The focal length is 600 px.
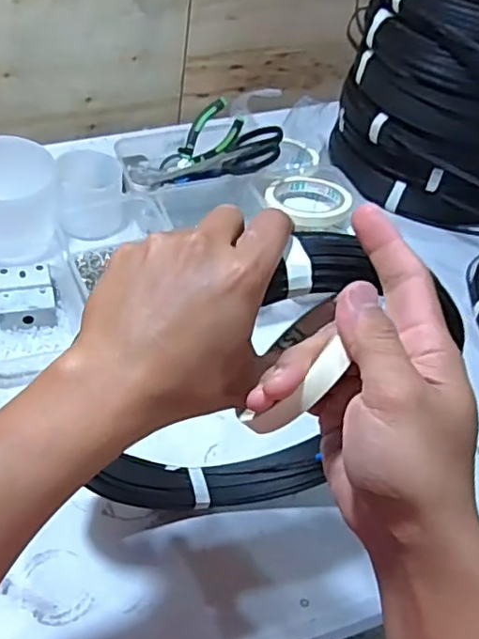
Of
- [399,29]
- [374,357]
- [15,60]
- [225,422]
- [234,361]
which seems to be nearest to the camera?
[374,357]

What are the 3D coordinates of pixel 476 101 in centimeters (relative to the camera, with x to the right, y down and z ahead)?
(24.2, -22.4, 74.8)

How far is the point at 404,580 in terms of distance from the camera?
283 millimetres

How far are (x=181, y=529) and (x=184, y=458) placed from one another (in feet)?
0.257

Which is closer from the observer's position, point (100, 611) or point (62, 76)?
point (100, 611)

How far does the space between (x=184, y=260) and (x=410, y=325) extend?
0.366 ft

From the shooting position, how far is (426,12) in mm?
761

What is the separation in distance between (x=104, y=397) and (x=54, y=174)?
1.586 ft

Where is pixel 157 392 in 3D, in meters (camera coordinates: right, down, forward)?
(-0.042, 0.037, 0.290)

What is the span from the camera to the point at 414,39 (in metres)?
0.774

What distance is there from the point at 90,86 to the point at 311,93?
0.411 meters

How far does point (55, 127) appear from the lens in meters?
1.014

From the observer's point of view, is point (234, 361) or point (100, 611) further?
point (100, 611)

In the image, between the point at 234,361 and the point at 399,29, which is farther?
the point at 399,29

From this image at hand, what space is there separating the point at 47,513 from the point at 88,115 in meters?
0.892

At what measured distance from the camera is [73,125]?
3.380 feet

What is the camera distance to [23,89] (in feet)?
3.102

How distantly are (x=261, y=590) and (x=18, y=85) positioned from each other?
0.823 meters

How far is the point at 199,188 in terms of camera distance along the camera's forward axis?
0.771 metres

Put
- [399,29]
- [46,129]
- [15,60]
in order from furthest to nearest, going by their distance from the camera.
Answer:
[46,129], [15,60], [399,29]

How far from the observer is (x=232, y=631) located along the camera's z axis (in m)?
0.445

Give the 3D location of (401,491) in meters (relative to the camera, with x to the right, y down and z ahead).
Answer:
(0.067, 0.076, 0.265)

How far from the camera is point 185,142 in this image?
2.685 feet
